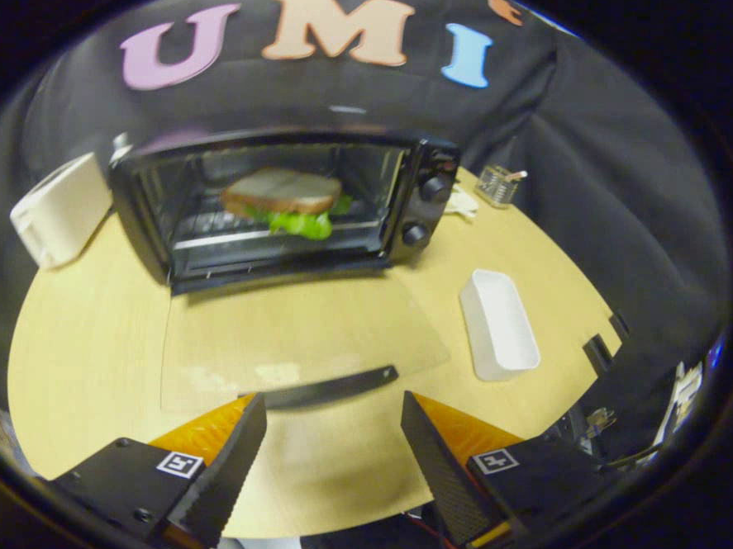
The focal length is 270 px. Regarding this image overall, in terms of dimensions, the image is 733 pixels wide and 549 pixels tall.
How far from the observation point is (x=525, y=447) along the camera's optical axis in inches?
2.49

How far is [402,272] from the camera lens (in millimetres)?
367

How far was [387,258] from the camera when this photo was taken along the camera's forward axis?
1.098 feet

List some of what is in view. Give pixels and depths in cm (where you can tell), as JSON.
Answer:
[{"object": "door handle", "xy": [321, 390], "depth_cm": 20.3}, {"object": "glass door", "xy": [301, 331]}, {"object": "table", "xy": [86, 347]}, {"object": "toaster oven", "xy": [420, 194], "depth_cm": 27.6}, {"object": "sandwich", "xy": [284, 200], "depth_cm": 25.0}]

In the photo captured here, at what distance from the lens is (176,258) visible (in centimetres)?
23.9

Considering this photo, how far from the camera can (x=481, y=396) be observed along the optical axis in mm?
234

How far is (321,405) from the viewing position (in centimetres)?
20.5

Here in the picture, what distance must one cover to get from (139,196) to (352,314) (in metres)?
0.256

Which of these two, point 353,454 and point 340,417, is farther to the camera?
point 340,417

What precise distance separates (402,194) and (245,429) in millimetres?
273

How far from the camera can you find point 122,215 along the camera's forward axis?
0.165 meters

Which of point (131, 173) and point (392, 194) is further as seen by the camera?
point (392, 194)

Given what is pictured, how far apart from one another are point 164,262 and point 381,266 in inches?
9.83

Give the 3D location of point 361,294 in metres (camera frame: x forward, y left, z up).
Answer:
(0.322, 0.006, -0.027)

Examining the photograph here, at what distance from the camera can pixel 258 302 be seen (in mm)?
282

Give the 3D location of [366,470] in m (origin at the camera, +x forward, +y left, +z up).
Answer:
(0.160, -0.005, -0.177)

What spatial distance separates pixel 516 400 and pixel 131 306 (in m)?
0.463

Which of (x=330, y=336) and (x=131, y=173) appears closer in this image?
(x=131, y=173)
